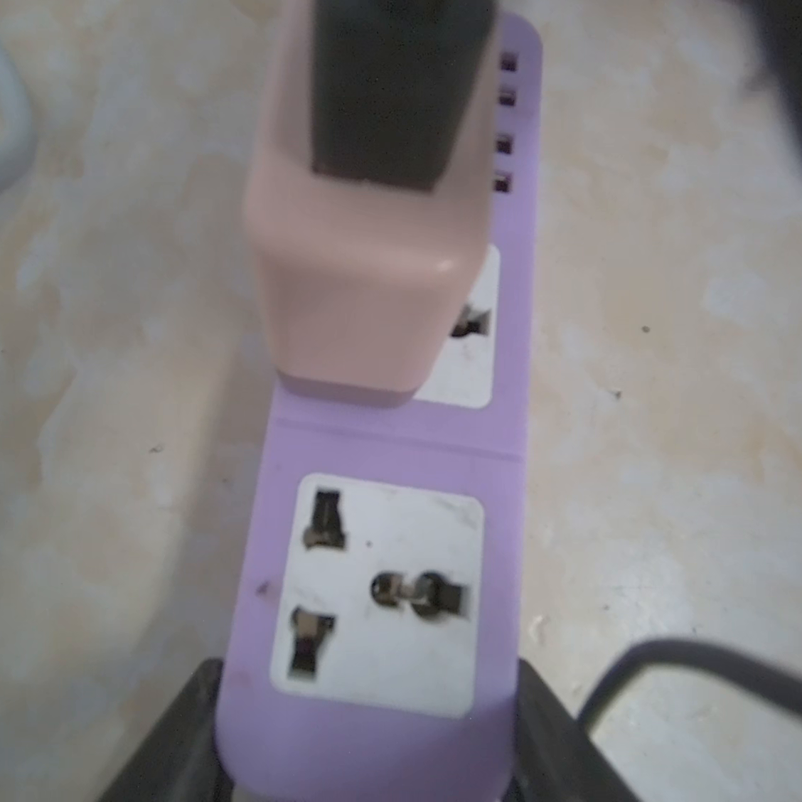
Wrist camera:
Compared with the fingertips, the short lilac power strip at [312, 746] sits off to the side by 0.4 centimetres left.
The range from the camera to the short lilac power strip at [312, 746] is 6.8 centimetres.
